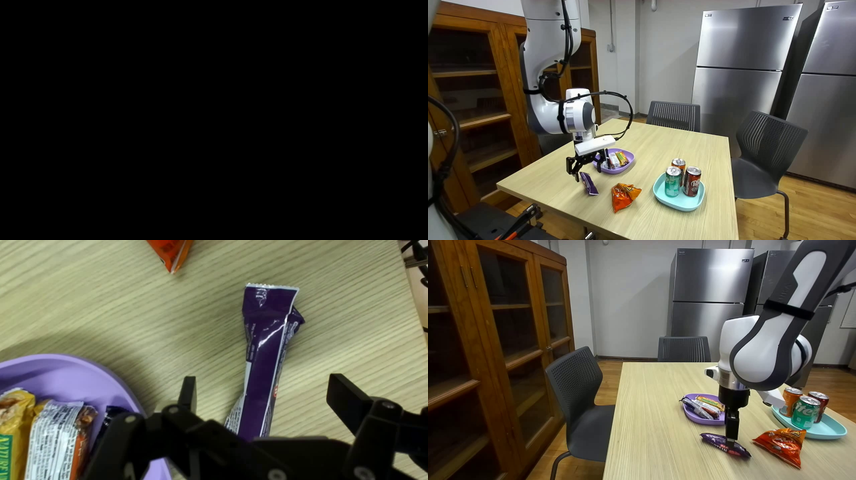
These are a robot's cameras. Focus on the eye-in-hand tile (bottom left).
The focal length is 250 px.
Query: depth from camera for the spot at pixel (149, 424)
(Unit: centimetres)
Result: Depth: 11.4 centimetres.
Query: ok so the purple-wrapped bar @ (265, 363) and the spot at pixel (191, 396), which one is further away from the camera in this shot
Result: The purple-wrapped bar @ (265, 363) is further.
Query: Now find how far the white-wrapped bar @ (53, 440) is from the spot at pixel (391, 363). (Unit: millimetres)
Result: My estimate is 283 millimetres.
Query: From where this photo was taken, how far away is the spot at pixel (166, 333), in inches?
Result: Approximately 7.8 inches.
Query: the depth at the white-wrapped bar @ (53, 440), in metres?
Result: Estimated at 0.187 metres.
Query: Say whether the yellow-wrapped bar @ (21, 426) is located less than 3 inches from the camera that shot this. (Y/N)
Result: N
